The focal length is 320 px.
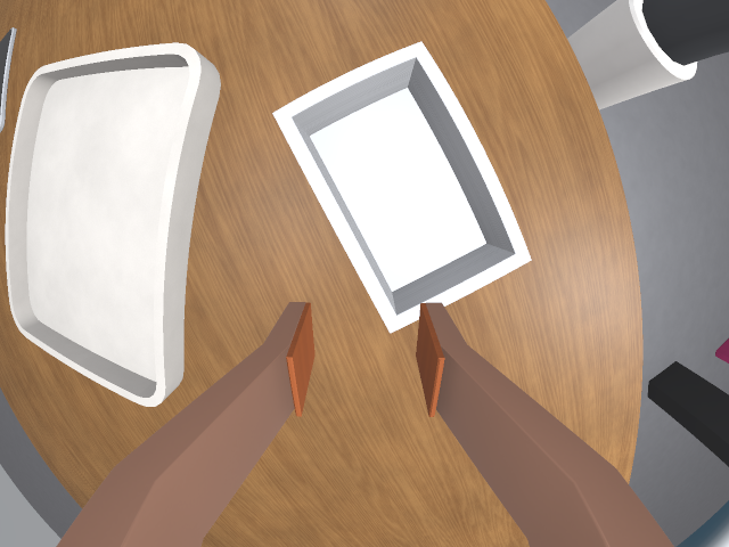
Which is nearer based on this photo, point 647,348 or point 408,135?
point 408,135

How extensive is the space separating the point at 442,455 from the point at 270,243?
0.661 feet

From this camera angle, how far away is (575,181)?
0.580 feet

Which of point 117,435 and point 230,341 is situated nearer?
point 230,341

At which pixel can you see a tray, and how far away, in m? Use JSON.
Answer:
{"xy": [404, 184], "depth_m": 0.179}

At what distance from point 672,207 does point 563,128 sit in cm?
119.1

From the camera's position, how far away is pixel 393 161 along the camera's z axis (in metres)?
0.177

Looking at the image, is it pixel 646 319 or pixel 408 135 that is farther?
pixel 646 319

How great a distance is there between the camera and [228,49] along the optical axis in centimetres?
16.6

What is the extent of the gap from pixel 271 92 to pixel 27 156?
0.848ft

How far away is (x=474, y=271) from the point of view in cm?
15.1

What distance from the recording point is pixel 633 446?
223mm

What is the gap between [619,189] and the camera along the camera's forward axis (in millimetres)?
176

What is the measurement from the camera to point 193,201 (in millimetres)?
184

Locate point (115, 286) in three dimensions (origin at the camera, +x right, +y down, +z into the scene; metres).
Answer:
(-0.192, 0.010, 0.199)

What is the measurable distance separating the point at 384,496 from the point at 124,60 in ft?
1.288

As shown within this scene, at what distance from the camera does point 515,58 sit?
16.2cm

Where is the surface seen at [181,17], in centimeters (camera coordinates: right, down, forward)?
(-13.5, -18.7, 15.9)
